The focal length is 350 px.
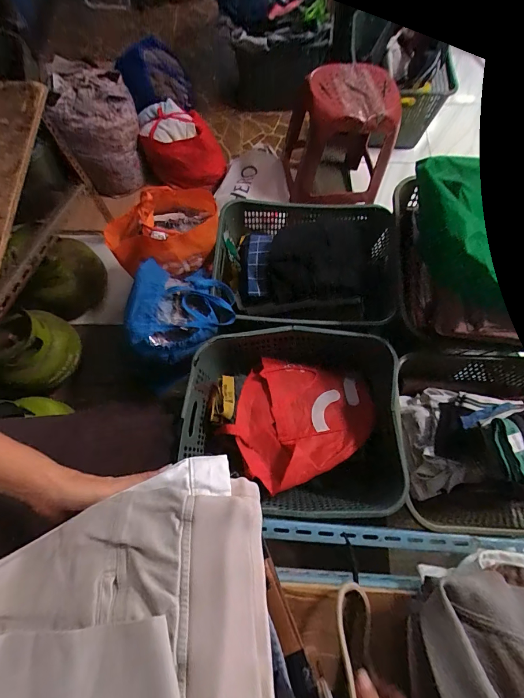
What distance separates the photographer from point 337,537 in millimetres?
799

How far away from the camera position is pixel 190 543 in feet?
0.937

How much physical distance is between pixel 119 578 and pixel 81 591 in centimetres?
3.1

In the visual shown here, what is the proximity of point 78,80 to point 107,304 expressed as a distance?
3.249 feet

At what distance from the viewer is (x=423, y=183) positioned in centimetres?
100.2

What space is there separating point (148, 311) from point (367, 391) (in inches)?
25.94

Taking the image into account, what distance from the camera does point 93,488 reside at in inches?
13.67

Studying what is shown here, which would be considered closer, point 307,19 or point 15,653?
point 15,653

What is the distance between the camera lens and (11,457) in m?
0.332

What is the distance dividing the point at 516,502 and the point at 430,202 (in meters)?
0.892

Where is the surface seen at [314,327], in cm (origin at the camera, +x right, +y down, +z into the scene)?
(15.1, -6.0, 101.1)

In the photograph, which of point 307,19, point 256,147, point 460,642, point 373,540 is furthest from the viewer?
point 256,147

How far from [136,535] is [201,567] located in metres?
0.063

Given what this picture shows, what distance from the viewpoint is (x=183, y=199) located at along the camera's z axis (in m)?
1.090

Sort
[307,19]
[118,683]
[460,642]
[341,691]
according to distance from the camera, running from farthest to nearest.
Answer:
[307,19] > [341,691] > [460,642] > [118,683]

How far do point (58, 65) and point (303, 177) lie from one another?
1.125 metres

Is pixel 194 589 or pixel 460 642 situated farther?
pixel 460 642

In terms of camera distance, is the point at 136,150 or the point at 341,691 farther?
the point at 136,150

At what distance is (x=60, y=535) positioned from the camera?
1.061 feet

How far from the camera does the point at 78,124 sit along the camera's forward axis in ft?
4.634

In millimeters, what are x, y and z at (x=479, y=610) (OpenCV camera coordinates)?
(205, 247, 335)

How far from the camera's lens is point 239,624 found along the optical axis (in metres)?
0.258

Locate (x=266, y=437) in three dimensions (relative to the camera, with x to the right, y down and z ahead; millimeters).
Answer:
(12, 240, 961)
